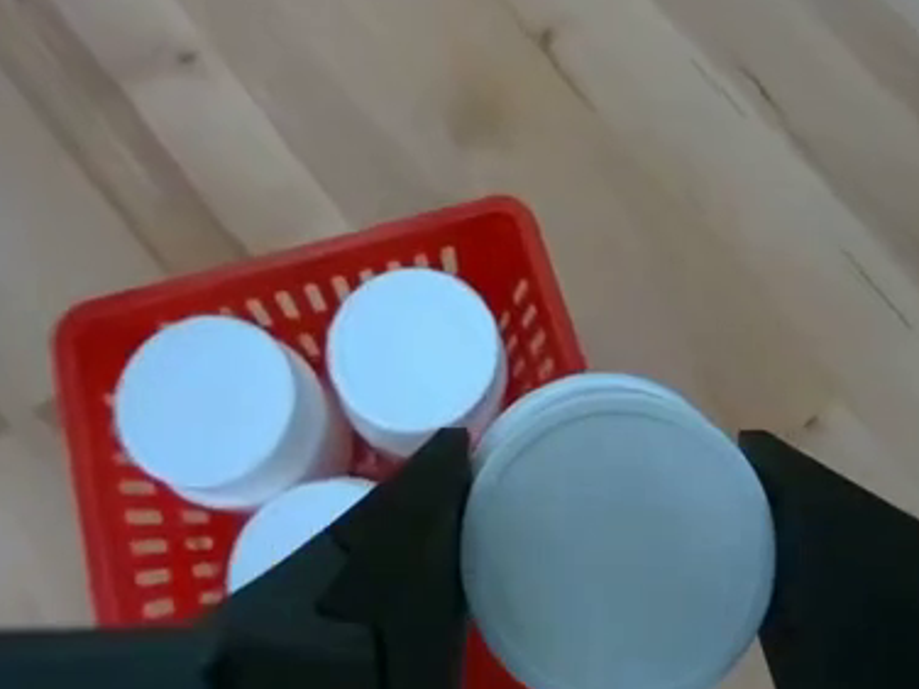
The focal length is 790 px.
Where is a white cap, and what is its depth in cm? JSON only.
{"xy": [619, 528], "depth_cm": 8.5}
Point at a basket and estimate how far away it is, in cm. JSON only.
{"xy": [160, 541], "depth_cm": 17.8}
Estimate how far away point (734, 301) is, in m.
0.252
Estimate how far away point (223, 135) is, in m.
0.254
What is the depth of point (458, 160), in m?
0.258
